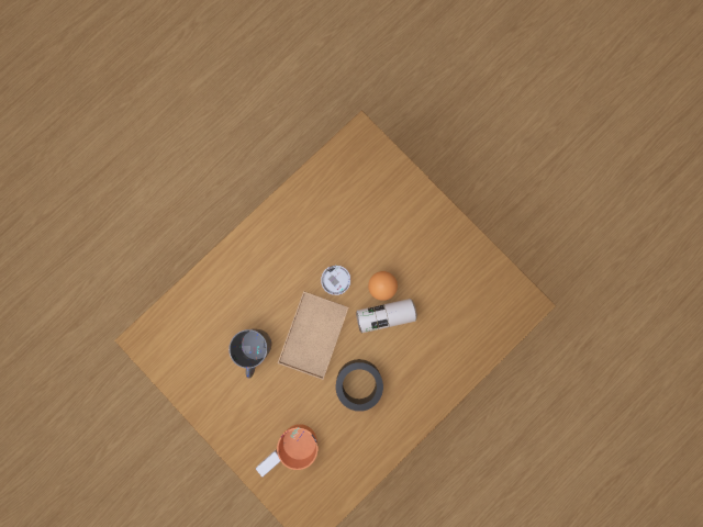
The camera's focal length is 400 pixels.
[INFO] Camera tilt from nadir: 4 degrees
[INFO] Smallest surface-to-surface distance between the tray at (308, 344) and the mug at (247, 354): 2.6 cm
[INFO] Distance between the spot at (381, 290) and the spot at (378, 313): 5.3 cm
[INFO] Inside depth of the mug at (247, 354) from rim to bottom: 7.4 cm
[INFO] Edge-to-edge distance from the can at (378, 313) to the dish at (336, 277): 5.1 cm
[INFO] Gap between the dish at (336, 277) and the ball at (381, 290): 4.3 cm
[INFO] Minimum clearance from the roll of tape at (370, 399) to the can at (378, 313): 6.3 cm
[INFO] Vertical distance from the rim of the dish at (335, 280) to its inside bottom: 1.3 cm
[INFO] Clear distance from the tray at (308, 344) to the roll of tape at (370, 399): 2.8 cm
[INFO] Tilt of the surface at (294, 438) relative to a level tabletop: 0 degrees
